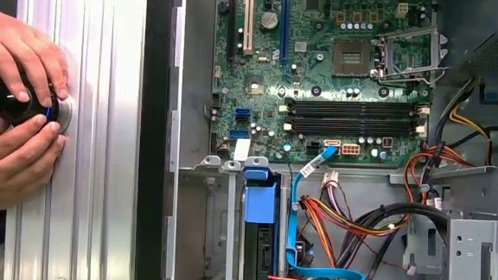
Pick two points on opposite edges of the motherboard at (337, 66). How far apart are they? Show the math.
Actual span ≈ 24.6 cm
Edges: (213, 63), (439, 70)
Span in the image = √((439 - 213)² + (70 - 63)²) = 226 px
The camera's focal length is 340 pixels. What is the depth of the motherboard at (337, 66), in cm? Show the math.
Depth = focal length · actual span / span in the image = 340 · 24.6 / 226 = 37.0 cm
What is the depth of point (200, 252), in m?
0.38
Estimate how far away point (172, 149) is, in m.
0.24
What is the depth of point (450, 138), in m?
0.38
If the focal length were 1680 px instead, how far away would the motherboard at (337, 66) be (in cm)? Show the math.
Depth = focal length · actual span / span in the image = 1680 · 24.6 / 226 = 182.9 cm
